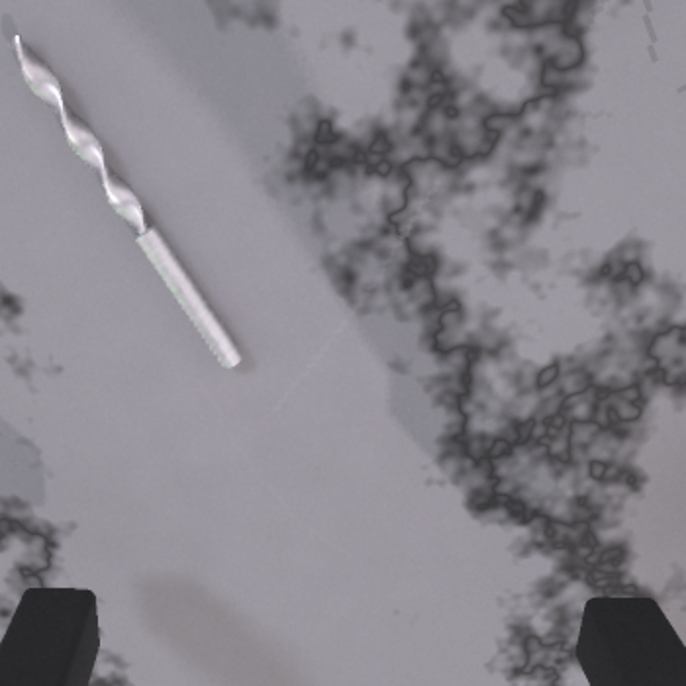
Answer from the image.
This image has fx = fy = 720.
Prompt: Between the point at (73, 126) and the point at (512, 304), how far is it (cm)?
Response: 6.7 cm

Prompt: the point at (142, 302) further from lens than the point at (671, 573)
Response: Nope

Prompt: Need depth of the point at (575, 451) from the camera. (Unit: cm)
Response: 12.0 cm

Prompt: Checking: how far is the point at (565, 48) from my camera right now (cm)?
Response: 9.3 cm

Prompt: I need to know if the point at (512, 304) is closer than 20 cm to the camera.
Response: Yep

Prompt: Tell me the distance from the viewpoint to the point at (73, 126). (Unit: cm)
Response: 9.0 cm

